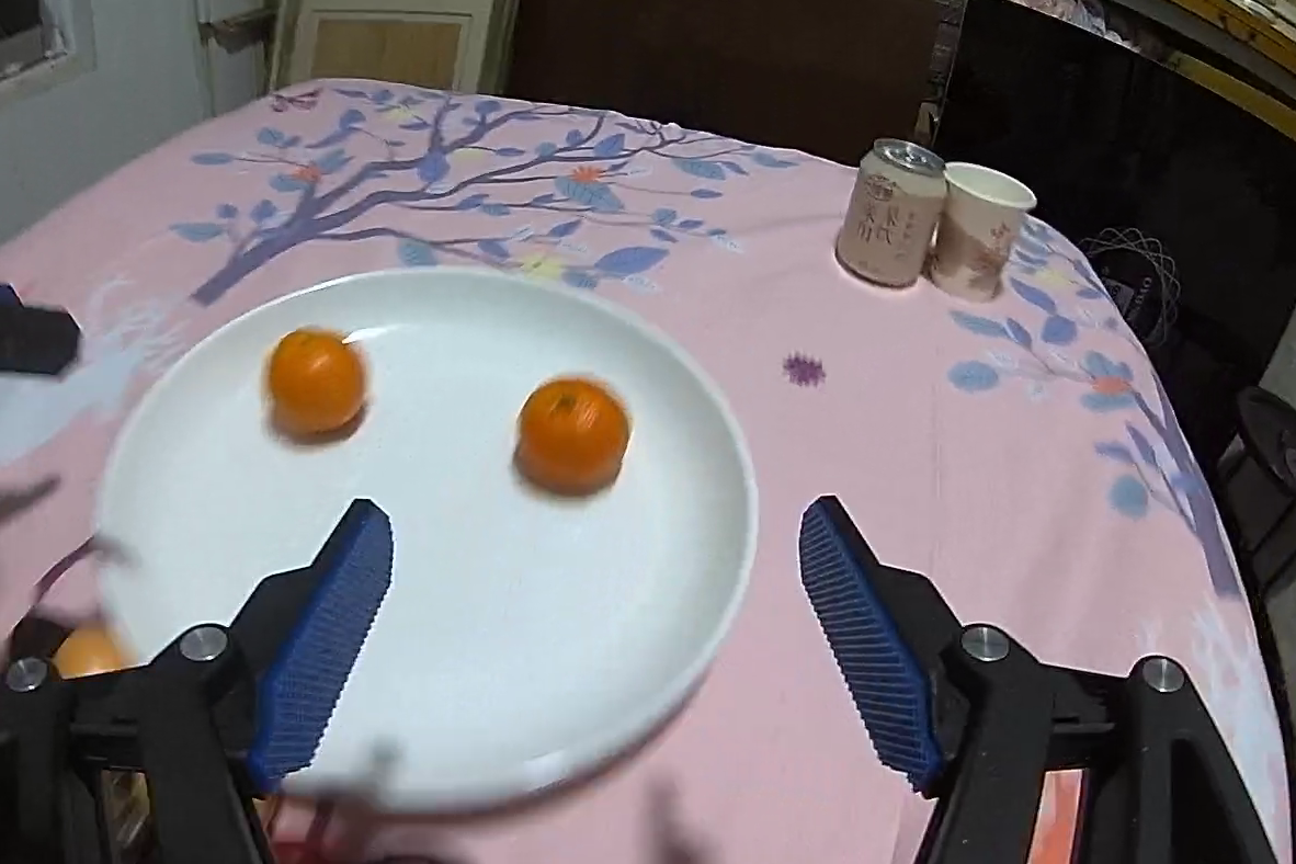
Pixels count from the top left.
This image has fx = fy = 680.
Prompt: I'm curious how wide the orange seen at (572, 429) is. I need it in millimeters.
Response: Approximately 43 millimeters.

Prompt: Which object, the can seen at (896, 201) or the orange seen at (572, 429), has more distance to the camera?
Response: The can, I'd say.

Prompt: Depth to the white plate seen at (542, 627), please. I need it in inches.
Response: That's 9 inches.

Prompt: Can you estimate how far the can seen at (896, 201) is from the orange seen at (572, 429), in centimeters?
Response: Best guess: 29 centimeters.

